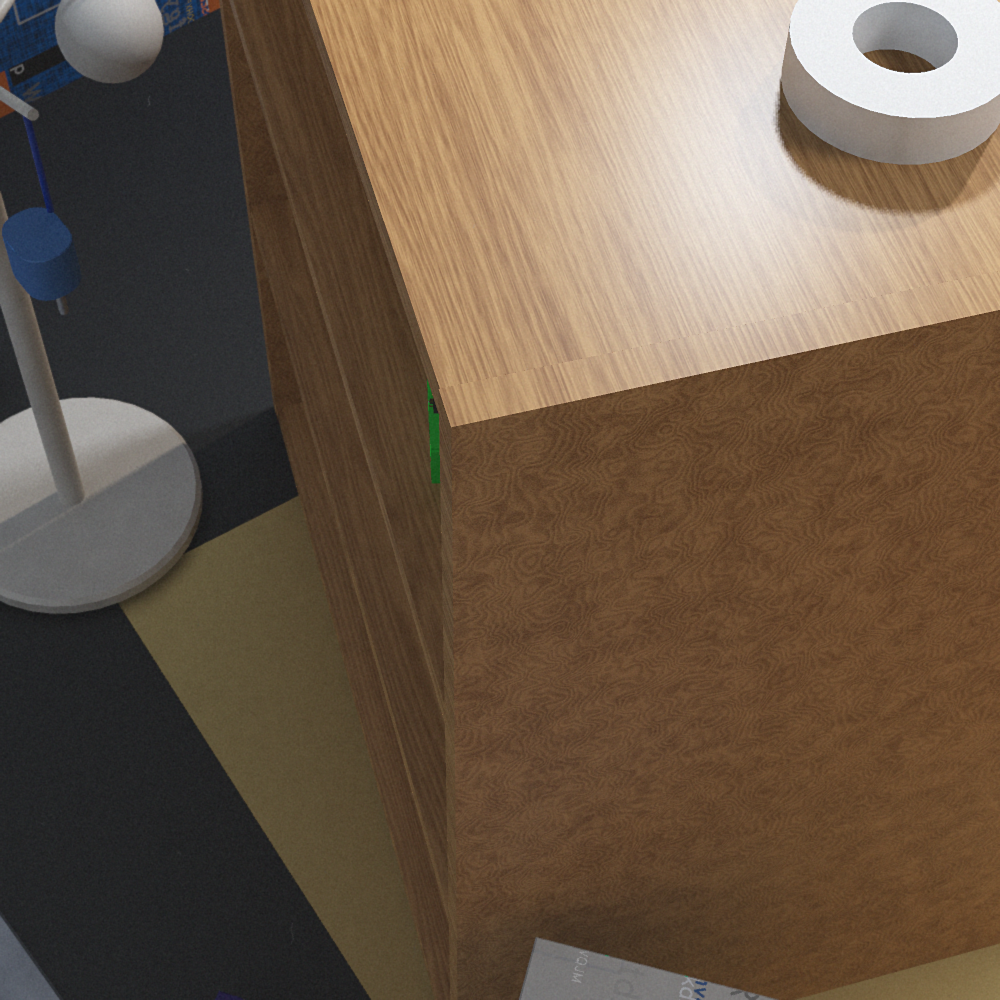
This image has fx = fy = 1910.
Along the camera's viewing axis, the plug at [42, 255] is 844 millimeters out.
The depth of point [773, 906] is 877 millimeters.
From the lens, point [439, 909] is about 1009 millimeters away.
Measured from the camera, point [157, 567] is 1131 millimeters away.
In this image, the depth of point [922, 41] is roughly 596 millimeters.
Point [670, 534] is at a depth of 589 millimeters.
